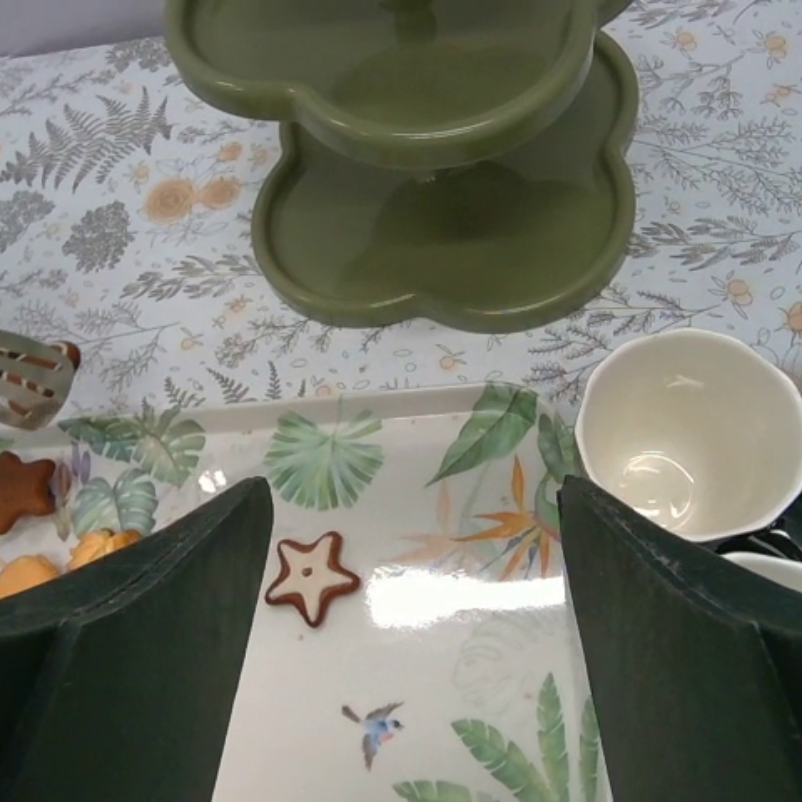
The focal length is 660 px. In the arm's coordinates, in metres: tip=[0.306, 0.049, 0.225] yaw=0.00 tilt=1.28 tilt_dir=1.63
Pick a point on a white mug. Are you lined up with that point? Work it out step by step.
White mug: at (692, 426)
Spot straight below the gripper: (497, 602)
Error right in the picture ~ 0.091 m
Error up in the picture ~ 0.059 m
Picture right, in the arm's axes = (cos(yaw), sin(yaw)) = (cos(0.00), sin(0.00)) = (1.000, 0.000)
Picture up, in the arm's axes = (-sin(yaw), cos(yaw)) = (0.000, 1.000)
Move = error right * picture right + error up * picture up = 0.091 * (1.000, 0.000) + 0.059 * (0.000, 1.000) = (0.091, 0.059) m
Target = tip + move = (0.306, 0.049) + (0.091, 0.059) = (0.397, 0.108) m
Length of the move = sqrt(0.091**2 + 0.059**2) = 0.108 m
Lined up (within 0.02 m)? 0.108 >= 0.02, so no
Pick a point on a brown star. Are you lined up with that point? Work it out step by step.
Brown star: at (15, 492)
Spot straight below the gripper: (497, 602)
Error right in the picture ~ -0.284 m
Error up in the picture ~ 0.066 m
Picture right, in the arm's axes = (cos(yaw), sin(yaw)) = (cos(0.00), sin(0.00)) = (1.000, 0.000)
Picture up, in the arm's axes = (-sin(yaw), cos(yaw)) = (0.000, 1.000)
Move = error right * picture right + error up * picture up = -0.284 * (1.000, 0.000) + 0.066 * (0.000, 1.000) = (-0.284, 0.066) m
Target = tip + move = (0.306, 0.049) + (-0.284, 0.066) = (0.022, 0.115) m
Length of the move = sqrt((-0.284)**2 + 0.066**2) = 0.292 m
Lined up (within 0.02 m)? 0.292 >= 0.02, so no
